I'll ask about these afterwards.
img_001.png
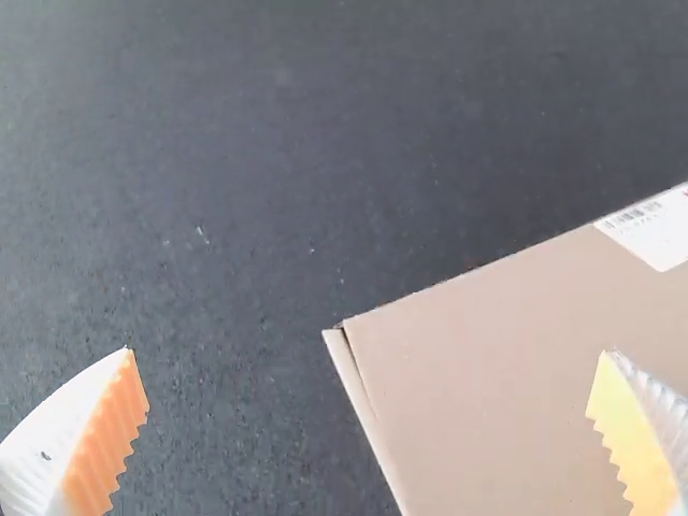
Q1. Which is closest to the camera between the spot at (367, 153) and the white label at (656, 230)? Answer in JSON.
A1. {"value": "white label at (656, 230)"}

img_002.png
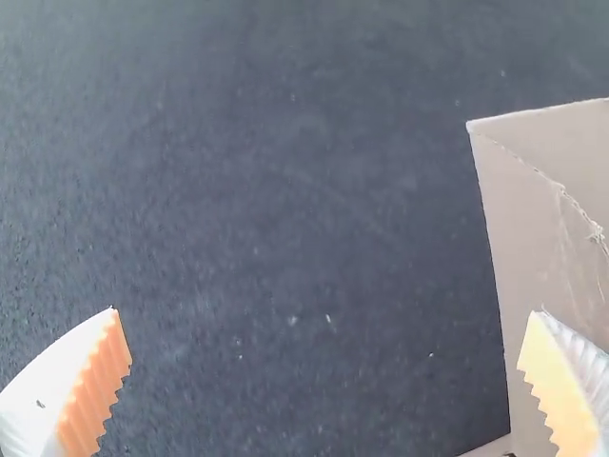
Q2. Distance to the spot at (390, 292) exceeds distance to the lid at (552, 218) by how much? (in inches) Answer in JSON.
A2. {"value_in": 5.6}

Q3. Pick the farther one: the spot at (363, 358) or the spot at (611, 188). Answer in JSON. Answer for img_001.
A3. {"value": "spot at (611, 188)"}

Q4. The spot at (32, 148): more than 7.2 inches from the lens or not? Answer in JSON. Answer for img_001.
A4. {"value": true}

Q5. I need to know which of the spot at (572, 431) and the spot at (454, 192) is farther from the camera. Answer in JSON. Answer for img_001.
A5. {"value": "spot at (454, 192)"}

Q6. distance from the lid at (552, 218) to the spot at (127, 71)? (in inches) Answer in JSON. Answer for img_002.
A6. {"value_in": 13.4}

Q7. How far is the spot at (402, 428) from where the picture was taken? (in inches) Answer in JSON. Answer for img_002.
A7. {"value_in": 10.4}

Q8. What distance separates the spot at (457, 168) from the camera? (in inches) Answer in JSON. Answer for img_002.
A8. {"value_in": 13.4}

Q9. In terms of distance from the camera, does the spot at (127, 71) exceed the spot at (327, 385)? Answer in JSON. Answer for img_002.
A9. {"value": true}

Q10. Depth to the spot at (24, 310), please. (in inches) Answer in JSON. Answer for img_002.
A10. {"value_in": 11.0}

